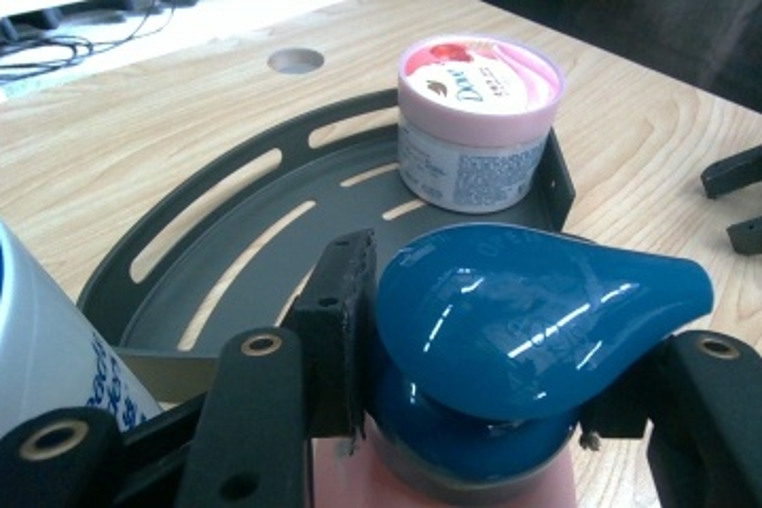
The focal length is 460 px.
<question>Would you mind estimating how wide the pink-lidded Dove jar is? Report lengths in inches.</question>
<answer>3.3</answer>
